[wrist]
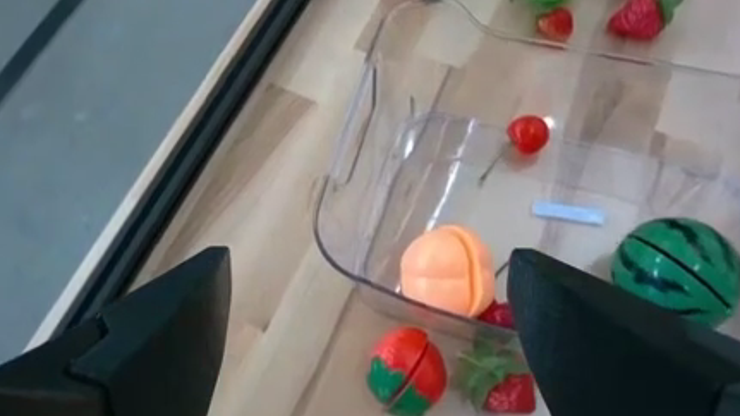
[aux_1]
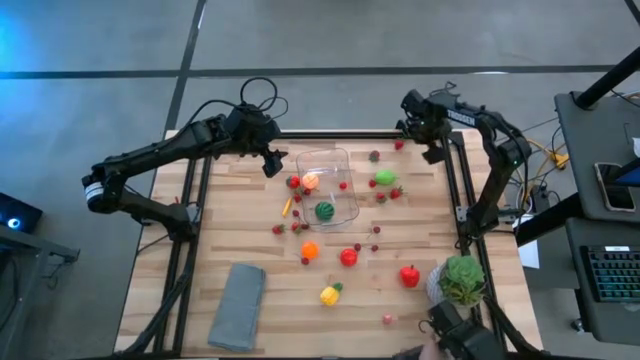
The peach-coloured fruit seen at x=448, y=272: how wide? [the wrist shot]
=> 2.0 in
